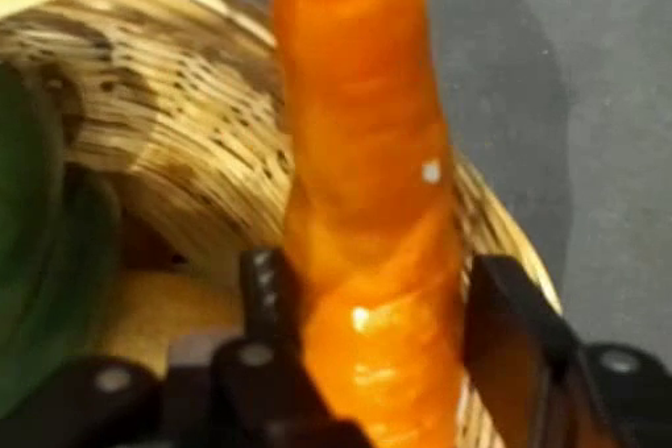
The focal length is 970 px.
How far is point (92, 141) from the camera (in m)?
0.225
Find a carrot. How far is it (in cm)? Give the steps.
Position in the image: (372, 243)
Endpoints: (288, 126), (441, 108)
Apparent span = √((441 - 288)² + (126 - 108)²) = 154 px
Actual span ≈ 2.3 cm
Depth = focal length · actual span / apparent span = 970 · 2.3 / 154 = 14.5 cm
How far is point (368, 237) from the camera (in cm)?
15.1
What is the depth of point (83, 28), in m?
0.188
